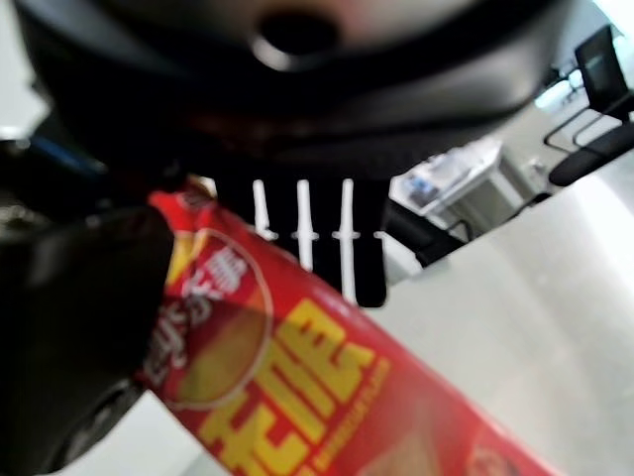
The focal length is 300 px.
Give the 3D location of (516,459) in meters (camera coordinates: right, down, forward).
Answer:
(0.052, 0.055, 0.077)

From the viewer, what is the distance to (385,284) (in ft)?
0.369

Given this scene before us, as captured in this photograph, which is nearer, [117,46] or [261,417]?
[117,46]

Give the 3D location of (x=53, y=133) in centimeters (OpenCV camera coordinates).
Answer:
(-5.4, -2.3, 6.1)

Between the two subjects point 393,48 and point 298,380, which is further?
point 298,380

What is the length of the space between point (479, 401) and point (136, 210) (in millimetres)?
247

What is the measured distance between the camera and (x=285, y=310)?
87 mm

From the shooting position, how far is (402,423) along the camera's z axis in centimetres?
8.3

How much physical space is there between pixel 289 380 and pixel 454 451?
0.048m

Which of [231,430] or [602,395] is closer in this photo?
[231,430]

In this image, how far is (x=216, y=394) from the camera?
8.6 cm

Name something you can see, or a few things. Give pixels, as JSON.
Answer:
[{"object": "red chip canister", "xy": [327, 388]}]

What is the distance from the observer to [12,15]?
0.141ft

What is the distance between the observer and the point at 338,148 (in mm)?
61

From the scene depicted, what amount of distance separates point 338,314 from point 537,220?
1.388ft

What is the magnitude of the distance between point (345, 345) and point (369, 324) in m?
0.010

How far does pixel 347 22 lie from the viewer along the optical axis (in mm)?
41

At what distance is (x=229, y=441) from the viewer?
8.5cm
